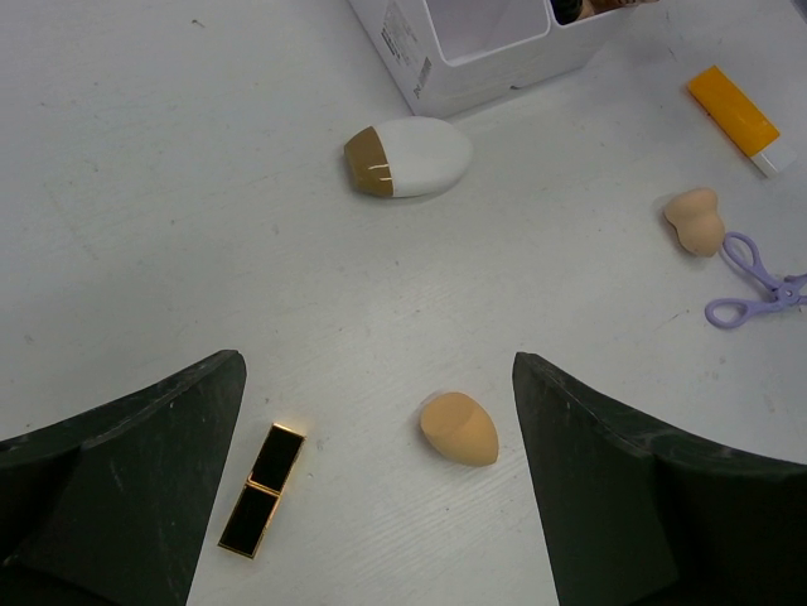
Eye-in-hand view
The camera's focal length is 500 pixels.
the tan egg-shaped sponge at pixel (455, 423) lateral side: right
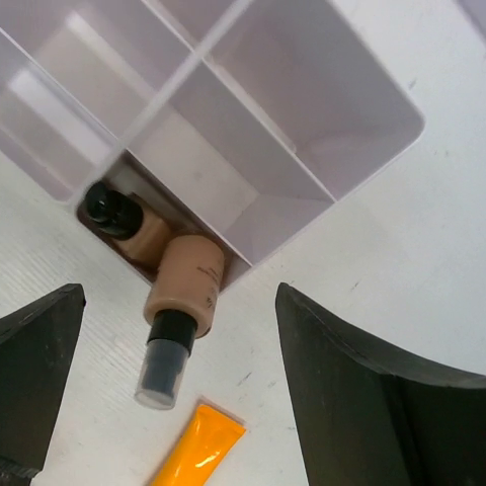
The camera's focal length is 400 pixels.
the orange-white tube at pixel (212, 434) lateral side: right
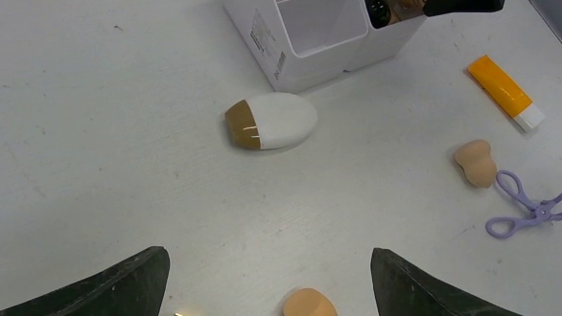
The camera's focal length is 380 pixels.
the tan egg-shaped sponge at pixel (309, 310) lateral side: right
